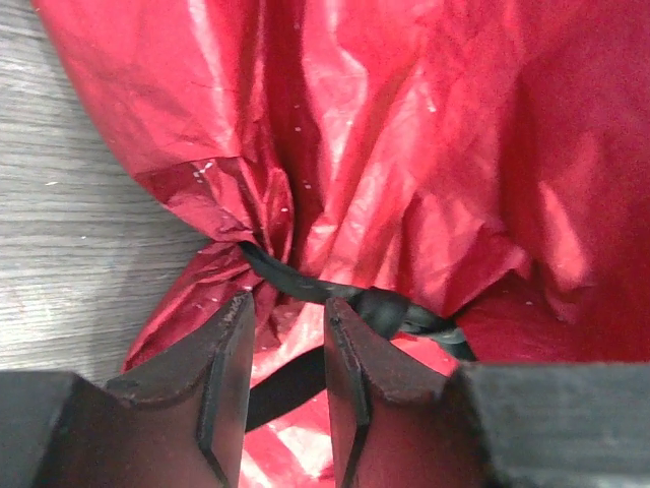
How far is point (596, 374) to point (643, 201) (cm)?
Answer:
10.6
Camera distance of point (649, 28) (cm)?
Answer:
10.6
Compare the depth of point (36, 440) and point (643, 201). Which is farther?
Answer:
point (643, 201)
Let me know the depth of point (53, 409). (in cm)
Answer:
3.1
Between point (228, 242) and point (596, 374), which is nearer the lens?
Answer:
point (596, 374)
